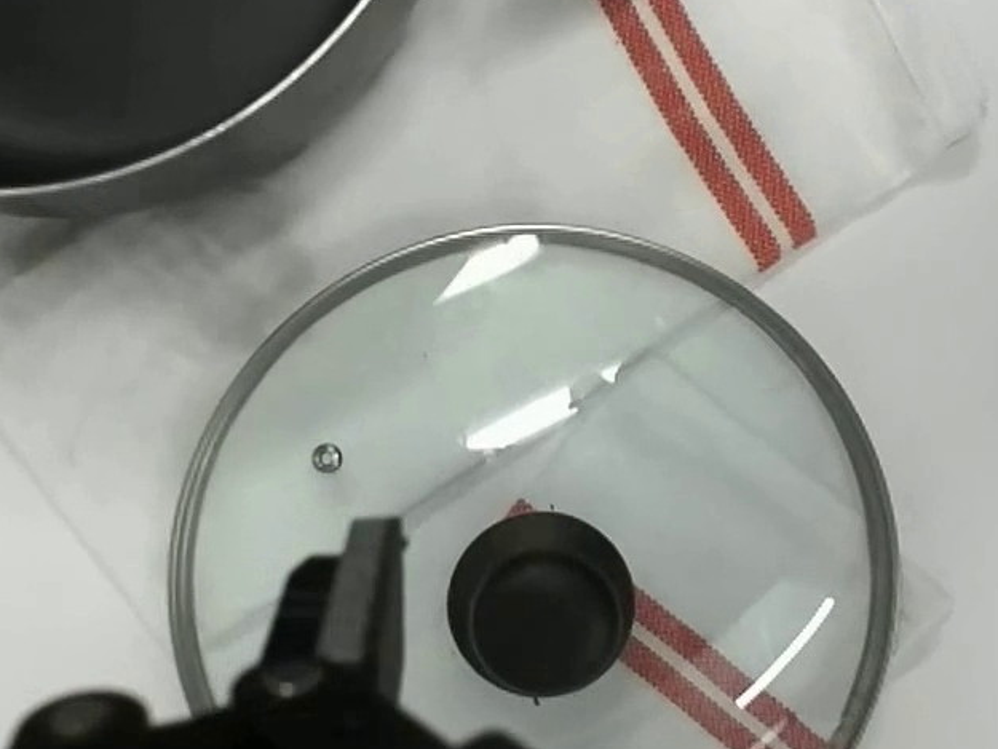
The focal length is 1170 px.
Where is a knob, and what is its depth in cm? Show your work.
Position in the image: (542, 606)
Edges: (475, 538), (608, 672)
Apparent size = √((608 - 475)² + (672 - 538)²) = 189 px
Real size ≈ 6.1 cm
Depth = focal length × real size / apparent size = 1170 × 6.1 / 189 = 37.8 cm
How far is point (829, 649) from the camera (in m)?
0.42
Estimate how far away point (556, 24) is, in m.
0.40
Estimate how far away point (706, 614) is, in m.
0.42
